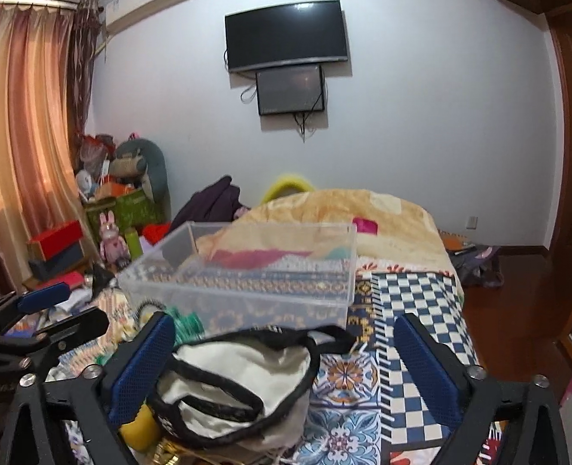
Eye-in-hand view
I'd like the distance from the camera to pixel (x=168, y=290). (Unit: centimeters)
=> 24.2 centimeters.
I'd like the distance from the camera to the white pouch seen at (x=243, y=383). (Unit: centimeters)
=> 17.0 centimeters.
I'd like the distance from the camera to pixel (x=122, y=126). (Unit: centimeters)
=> 170.0 centimeters.
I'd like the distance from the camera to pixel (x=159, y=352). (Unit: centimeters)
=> 8.9 centimeters.
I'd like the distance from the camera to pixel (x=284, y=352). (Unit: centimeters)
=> 17.3 centimeters.
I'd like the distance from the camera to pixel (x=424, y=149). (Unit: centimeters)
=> 143.1 centimeters.
